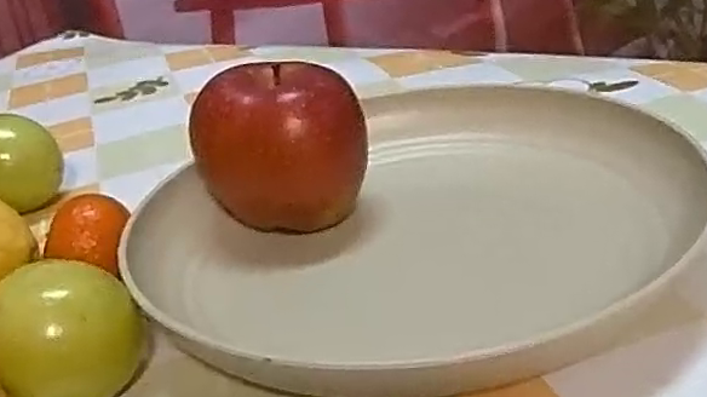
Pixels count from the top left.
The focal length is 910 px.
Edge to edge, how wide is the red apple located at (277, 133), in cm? roughly 6.1cm
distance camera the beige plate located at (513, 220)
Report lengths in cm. roughly 30.6cm
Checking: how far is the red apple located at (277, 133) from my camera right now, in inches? roughly 11.9in
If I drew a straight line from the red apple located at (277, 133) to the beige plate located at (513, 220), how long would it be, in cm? roughly 8.7cm
